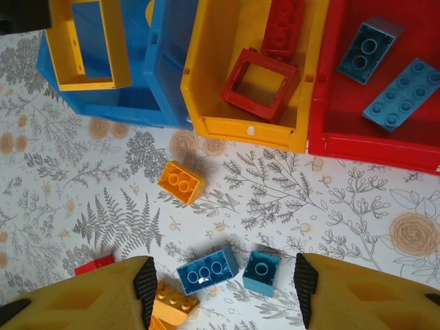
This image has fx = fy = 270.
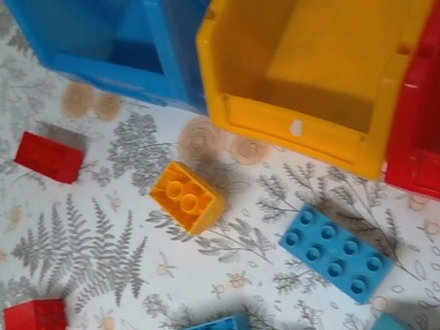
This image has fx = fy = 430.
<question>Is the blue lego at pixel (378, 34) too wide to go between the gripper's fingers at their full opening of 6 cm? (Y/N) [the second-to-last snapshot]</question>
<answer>N</answer>
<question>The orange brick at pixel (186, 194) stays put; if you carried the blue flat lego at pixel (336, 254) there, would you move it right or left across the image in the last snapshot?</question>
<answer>left</answer>
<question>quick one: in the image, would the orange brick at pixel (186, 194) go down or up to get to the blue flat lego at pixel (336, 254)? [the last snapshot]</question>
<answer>down</answer>
